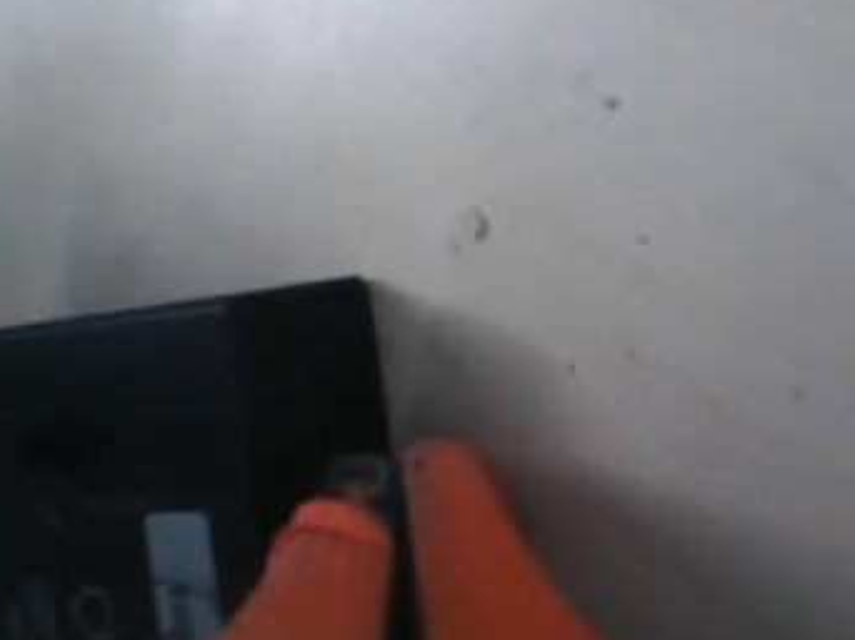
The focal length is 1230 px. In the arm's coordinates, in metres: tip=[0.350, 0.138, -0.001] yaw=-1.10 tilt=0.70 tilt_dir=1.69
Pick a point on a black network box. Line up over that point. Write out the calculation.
Black network box: at (91, 488)
Spot straight below the gripper: (490, 502)
Error right in the picture ~ -0.030 m
Error up in the picture ~ 0.002 m
Picture right, in the arm's axes = (cos(yaw), sin(yaw)) = (cos(-1.10), sin(-1.10)) = (0.454, -0.891)
Picture up, in the arm's axes = (-sin(yaw), cos(yaw)) = (0.891, 0.454)
Move = error right * picture right + error up * picture up = -0.030 * (0.454, -0.891) + 0.002 * (0.891, 0.454) = (-0.012, 0.028) m
New position = tip + move = (0.350, 0.138) + (-0.012, 0.028) = (0.338, 0.166) m
Length of the move = sqrt((-0.012)**2 + 0.028**2) = 0.030 m
Already lined up (within 0.02 m)? 0.030 >= 0.02, so no
